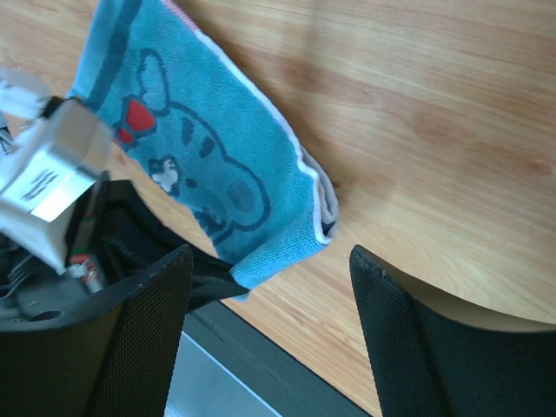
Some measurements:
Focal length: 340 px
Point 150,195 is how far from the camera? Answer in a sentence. The z-distance from the camera to point 150,195 is 37.1 cm.
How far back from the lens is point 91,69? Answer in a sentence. Measured from the camera, point 91,69 is 28.3 cm away.
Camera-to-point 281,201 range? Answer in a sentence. From the look of it, point 281,201 is 23.2 cm from the camera.
